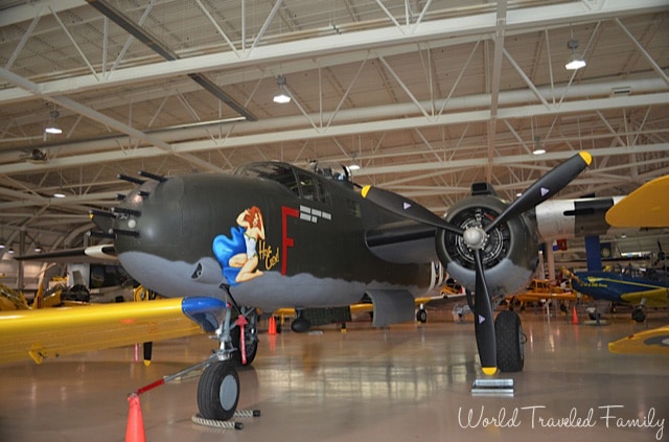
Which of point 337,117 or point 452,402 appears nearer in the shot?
point 452,402

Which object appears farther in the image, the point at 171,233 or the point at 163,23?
the point at 163,23

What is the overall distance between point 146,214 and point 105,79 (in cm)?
792

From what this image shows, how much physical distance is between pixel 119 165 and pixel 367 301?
69.9ft

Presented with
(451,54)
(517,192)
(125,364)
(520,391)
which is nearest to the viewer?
(520,391)

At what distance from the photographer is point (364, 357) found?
12320 mm

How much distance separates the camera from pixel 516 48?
1572 centimetres

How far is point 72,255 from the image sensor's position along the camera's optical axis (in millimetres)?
12797

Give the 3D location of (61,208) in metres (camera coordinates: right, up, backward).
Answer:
(-19.61, 0.90, -37.94)

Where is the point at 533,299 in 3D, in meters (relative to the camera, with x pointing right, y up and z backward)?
(11.12, -4.38, -29.53)

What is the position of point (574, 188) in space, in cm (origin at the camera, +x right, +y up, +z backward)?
(1493, 202, -3291)

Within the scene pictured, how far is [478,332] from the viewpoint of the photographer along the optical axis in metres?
7.49

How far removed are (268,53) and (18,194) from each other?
1970cm

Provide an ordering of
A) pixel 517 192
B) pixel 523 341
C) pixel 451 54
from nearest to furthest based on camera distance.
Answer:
pixel 523 341 < pixel 451 54 < pixel 517 192

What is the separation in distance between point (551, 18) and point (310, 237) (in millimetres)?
6510

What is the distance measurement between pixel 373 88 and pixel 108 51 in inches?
330

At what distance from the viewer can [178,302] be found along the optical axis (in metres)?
5.46

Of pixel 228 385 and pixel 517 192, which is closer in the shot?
pixel 228 385

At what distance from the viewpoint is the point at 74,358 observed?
13555 mm

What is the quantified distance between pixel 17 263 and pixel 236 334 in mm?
41877

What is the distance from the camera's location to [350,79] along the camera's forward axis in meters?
17.5

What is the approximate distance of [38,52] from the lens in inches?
587

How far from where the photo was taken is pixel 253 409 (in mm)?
6809
